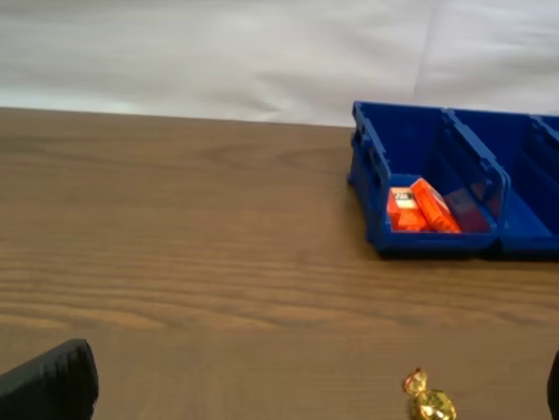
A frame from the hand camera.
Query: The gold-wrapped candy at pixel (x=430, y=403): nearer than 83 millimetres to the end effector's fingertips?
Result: no
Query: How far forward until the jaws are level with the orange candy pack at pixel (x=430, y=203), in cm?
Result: 31.4 centimetres
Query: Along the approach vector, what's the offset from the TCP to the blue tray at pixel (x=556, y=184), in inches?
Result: 13.9 inches
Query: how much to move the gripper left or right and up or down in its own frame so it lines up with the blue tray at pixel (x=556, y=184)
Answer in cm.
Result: 21.2 centimetres right, 11.4 centimetres down
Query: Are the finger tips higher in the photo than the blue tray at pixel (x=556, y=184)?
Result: no
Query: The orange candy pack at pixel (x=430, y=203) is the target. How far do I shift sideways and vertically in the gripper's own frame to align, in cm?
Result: 8.7 centimetres right, 11.9 centimetres down
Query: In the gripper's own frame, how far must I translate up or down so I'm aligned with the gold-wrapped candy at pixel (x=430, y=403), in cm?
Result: 15.3 centimetres down
